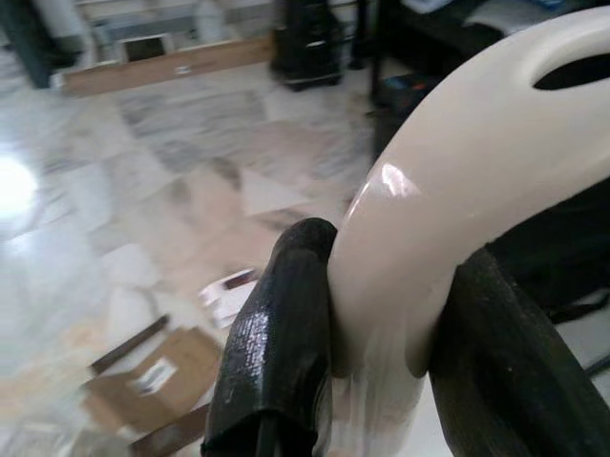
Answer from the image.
I need to know which of the surface at column 306, row 274 and the surface at column 201, row 384 is farther from the camera.
Answer:
The surface at column 201, row 384.
How much distance separates the camera from the surface at column 513, row 155?
Answer:
About 75 mm.
Give the depth of the surface at column 157, row 424 relative to the camera.
Answer:
About 757 mm.
Would you say the surface at column 527, row 172 or the surface at column 166, row 281 is farther from the camera?
Answer:
The surface at column 166, row 281.
